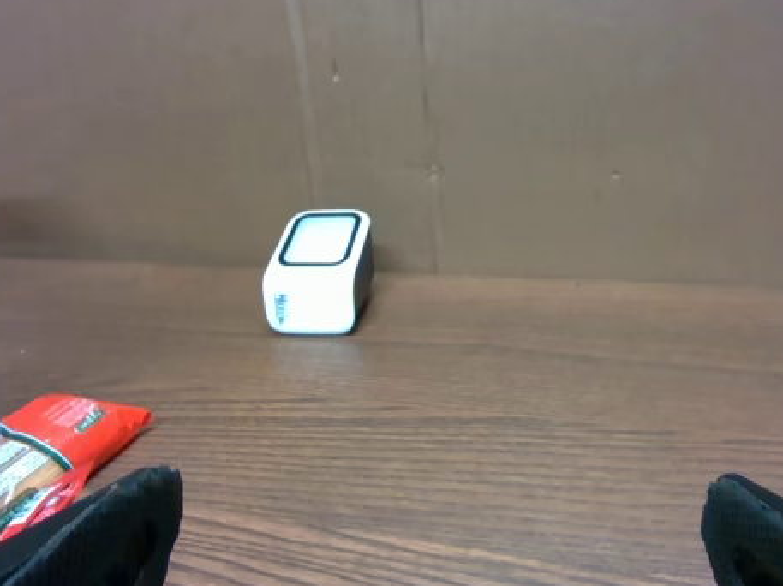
Input: Would the gripper still be short of the package located at (28, 463) after advancing 300 mm in the direction it points?
[a] No [b] Yes
Output: a
Input: gripper to the package located at (28, 463): go left or go right?
[a] right [b] left
Output: b
